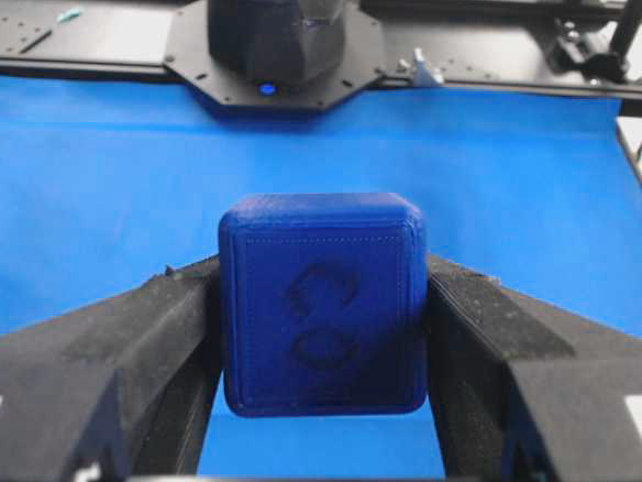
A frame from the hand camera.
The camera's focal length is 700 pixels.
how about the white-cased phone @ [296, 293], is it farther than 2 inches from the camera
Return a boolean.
not in frame
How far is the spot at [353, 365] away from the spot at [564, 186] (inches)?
20.0 inches
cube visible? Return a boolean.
true
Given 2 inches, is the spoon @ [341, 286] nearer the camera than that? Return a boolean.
no spoon in this image
